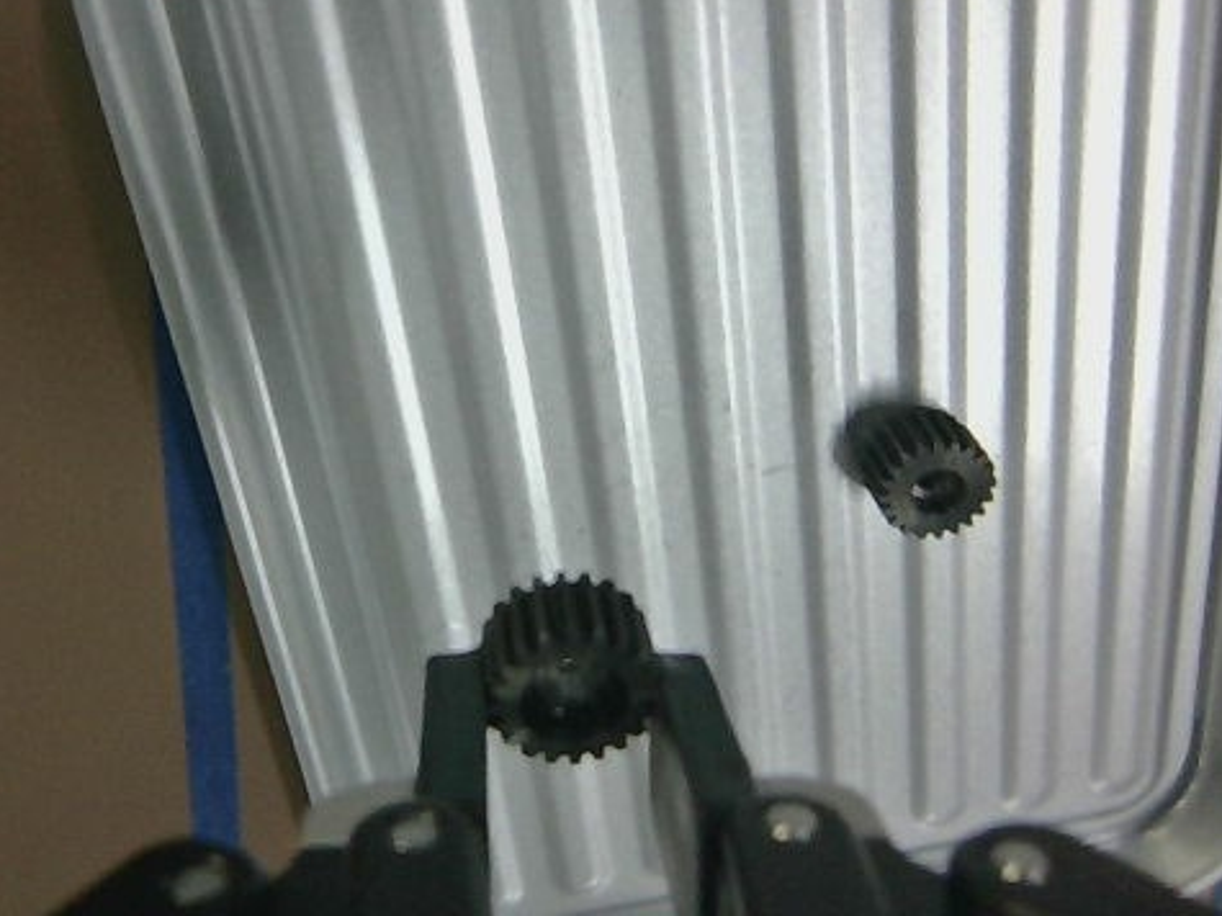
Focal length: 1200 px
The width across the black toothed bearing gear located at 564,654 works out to 2.1 centimetres.
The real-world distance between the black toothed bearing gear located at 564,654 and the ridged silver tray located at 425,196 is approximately 8.2 centimetres.
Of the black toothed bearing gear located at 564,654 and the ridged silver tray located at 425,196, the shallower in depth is the black toothed bearing gear.
